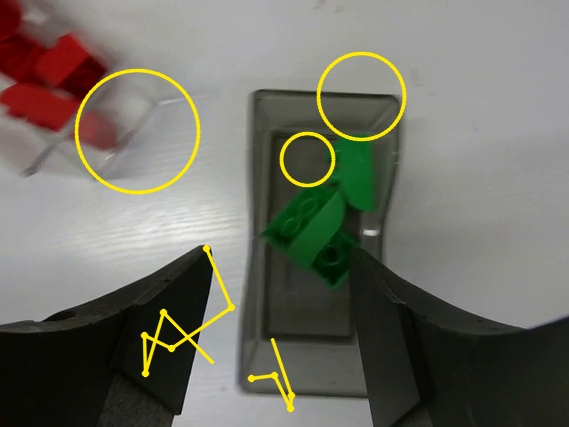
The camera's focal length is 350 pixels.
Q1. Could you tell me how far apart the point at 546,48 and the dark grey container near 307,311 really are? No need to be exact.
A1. Around 10 inches

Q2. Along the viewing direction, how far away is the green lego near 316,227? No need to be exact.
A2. Around 8 inches

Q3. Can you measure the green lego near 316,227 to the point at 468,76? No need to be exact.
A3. Around 6 inches

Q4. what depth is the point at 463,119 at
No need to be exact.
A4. Around 10 inches

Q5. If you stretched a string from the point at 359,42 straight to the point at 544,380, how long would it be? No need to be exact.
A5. Around 10 inches

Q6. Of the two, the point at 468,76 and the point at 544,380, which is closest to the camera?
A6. The point at 544,380

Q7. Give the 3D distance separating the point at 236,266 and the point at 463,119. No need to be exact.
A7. Around 8 inches

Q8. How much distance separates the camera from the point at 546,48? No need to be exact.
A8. Around 10 inches

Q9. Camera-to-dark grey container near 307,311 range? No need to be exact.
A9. Around 10 inches

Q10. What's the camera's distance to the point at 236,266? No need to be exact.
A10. Around 10 inches

